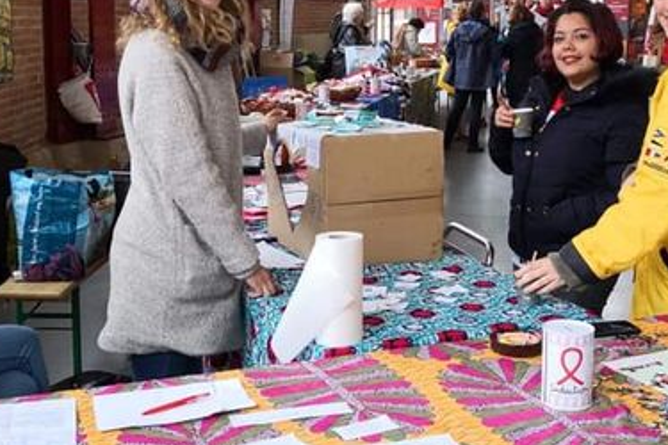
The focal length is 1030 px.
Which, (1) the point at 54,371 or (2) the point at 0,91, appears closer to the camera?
(1) the point at 54,371

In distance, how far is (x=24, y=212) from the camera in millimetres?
3617

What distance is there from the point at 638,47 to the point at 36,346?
1336 centimetres

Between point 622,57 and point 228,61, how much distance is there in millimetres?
1120

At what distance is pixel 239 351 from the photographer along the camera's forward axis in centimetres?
255

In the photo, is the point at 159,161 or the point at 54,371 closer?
the point at 159,161

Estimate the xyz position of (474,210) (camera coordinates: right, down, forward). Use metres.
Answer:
(0.98, -0.08, 7.13)

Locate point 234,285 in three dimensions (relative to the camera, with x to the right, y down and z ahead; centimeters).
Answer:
(-23, 14, 238)

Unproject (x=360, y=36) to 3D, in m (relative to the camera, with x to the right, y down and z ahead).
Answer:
(0.31, -2.16, 11.85)

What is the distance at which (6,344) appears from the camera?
2767 mm

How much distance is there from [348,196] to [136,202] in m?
0.54

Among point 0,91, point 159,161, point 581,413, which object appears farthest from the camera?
point 0,91

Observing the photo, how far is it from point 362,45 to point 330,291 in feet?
32.5

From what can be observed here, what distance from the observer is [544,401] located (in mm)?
1546

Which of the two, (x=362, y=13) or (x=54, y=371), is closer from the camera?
(x=54, y=371)

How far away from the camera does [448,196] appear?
7.73 m

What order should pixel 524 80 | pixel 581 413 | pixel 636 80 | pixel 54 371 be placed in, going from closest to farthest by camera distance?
pixel 581 413, pixel 636 80, pixel 54 371, pixel 524 80

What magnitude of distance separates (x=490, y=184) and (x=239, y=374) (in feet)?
22.2

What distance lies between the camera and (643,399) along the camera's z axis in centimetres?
156

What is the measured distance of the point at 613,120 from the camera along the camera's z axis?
2.55 m

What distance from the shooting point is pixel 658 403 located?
1540 millimetres

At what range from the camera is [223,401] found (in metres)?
1.57

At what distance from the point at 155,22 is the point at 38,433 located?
104 centimetres
